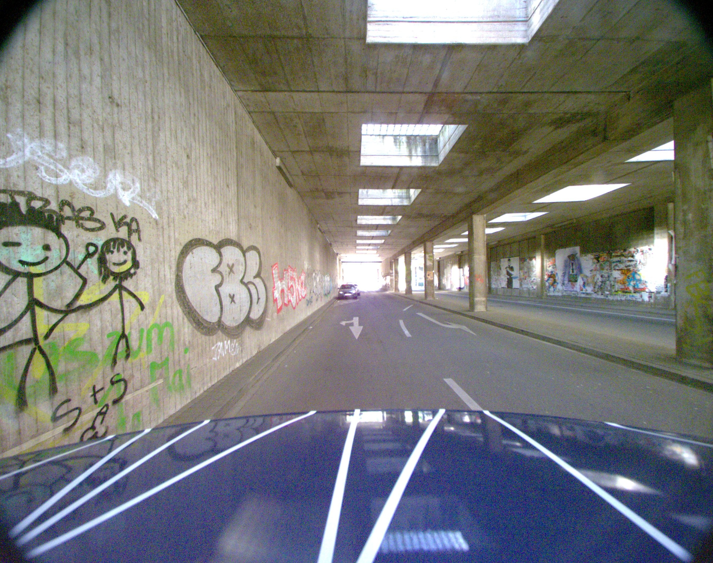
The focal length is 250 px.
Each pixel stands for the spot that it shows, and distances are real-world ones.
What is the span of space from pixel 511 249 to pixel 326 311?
1729 centimetres

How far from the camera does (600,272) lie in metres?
13.7

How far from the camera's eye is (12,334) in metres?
1.55

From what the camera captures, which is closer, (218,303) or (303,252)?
(218,303)

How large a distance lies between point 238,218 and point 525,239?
2113 cm

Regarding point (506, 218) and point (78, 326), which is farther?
point (506, 218)

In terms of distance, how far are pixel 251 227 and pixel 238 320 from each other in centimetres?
194

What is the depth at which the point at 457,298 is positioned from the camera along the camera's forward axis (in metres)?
21.6

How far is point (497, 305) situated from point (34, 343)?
17.5 meters

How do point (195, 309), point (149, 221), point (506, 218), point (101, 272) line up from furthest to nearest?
1. point (506, 218)
2. point (195, 309)
3. point (149, 221)
4. point (101, 272)

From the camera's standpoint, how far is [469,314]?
10602 mm

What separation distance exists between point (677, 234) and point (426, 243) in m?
13.8

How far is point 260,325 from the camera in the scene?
18.4 ft

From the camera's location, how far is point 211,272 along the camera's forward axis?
369 cm

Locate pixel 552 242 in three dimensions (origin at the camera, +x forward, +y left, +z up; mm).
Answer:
(16901, -13158, 2791)

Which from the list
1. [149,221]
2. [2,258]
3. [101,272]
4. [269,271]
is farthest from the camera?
[269,271]

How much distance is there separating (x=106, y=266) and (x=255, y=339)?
335cm

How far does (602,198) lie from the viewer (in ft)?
34.4

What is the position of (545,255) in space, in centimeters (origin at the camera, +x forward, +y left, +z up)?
(1753, -1312, 203)

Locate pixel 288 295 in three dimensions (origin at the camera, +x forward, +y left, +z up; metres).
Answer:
(7.95, 2.20, -0.36)

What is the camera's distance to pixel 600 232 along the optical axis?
13.6 m

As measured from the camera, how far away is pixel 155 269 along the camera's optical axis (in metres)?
2.69

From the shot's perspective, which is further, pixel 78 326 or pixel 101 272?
pixel 101 272
